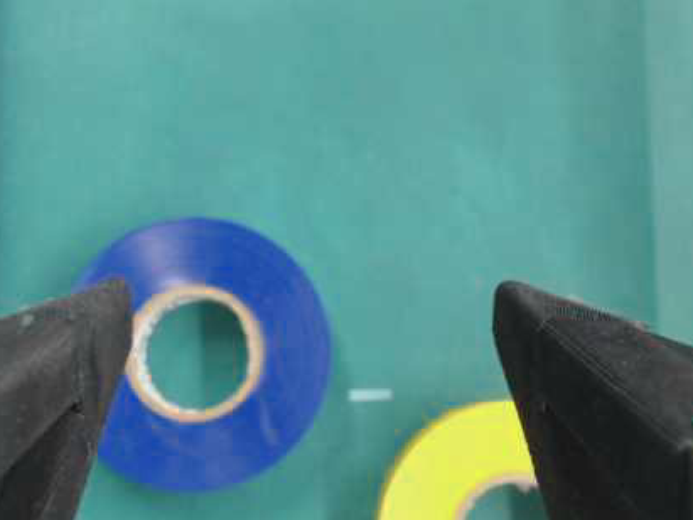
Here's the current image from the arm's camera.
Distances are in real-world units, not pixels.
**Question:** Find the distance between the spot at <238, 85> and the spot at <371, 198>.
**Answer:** Approximately 53 mm.

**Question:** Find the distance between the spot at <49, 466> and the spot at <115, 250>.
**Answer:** Approximately 174 mm.

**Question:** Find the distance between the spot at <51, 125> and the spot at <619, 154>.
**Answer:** Approximately 171 mm.

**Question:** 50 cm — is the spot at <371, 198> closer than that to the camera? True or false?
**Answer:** True.

